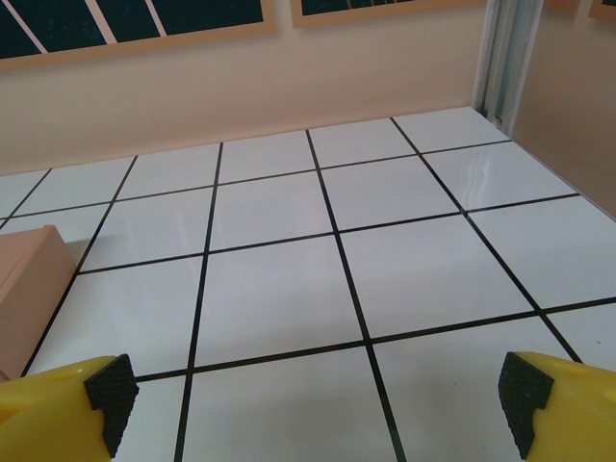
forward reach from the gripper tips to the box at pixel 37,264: 14.3 cm
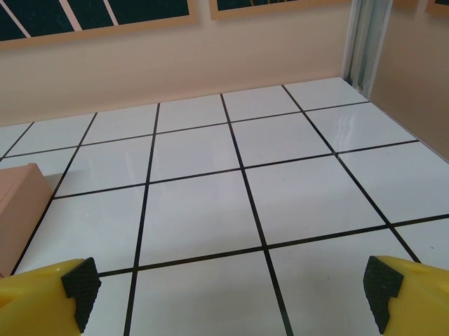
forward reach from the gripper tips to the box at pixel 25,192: 14.6 cm
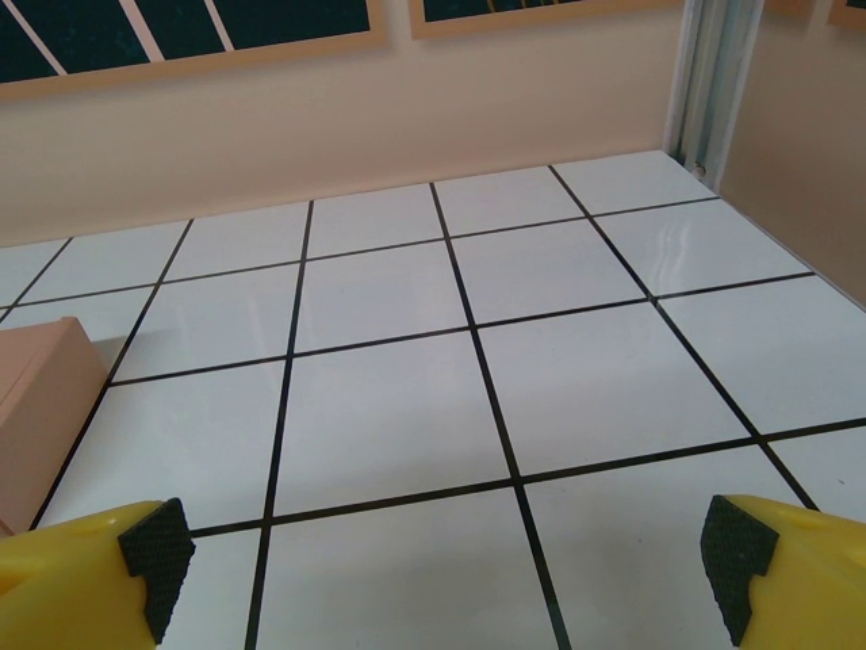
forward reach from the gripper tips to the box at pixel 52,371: 14.3 cm
